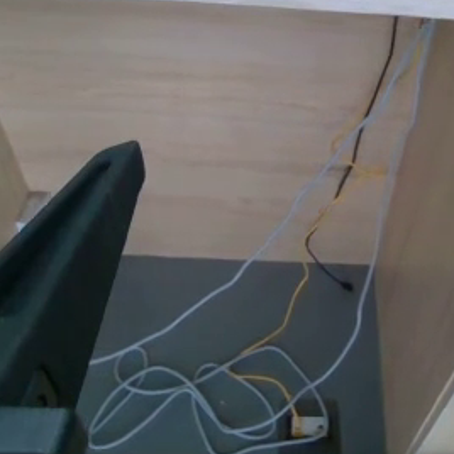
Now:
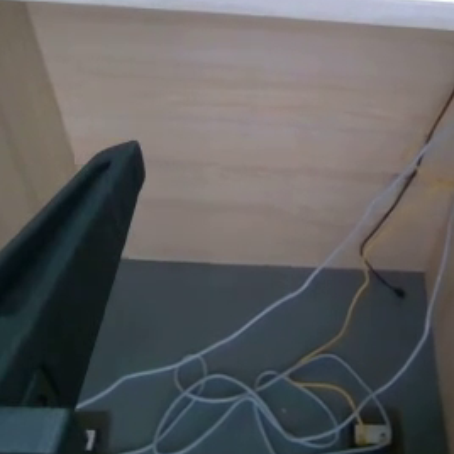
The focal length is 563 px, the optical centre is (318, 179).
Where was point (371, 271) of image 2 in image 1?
[316, 264]
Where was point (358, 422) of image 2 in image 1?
[293, 414]
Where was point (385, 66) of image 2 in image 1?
[308, 56]
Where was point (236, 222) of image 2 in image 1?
[178, 215]
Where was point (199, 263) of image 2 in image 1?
[146, 256]
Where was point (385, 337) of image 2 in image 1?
[328, 330]
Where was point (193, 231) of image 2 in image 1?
[137, 223]
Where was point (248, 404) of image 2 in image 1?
[185, 395]
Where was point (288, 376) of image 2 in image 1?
[228, 369]
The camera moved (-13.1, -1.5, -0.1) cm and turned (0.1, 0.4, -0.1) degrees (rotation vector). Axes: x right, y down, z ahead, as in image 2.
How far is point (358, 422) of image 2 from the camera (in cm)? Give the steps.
Same point in image 1: (293, 414)
Lens distortion: small
Without the rotation = (293, 414) rotated by (-0.1, -0.4, 0.1) degrees = (289, 415)
Parallax in x = 289 - 358 = -69 px
Pixels from centre = 289 - 318 = -29 px
Depth = (focal length * move right - pixels from centre * move ahead) / parallax = (563 * (-13.1) - (-29) * (-0.1)) / (-69) = (-7375.3 - 2.9) / (-69) = -7378.2 / (-69) = 106.9 cm
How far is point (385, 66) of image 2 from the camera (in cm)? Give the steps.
Same point in image 1: (308, 56)
Lens distortion: small
Without the rotation = (308, 56) rotated by (-0.1, -0.4, 0.1) degrees = (304, 57)
Parallax in x = 304 - 385 = -81 px
Pixels from centre = 304 - 318 = -14 px
Depth = (focal length * move right - pixels from centre * move ahead) / parallax = (563 * (-13.1) - (-14) * (-0.1)) / (-81) = (-7375.3 - 1.4) / (-81) = -7376.7 / (-81) = 91.1 cm
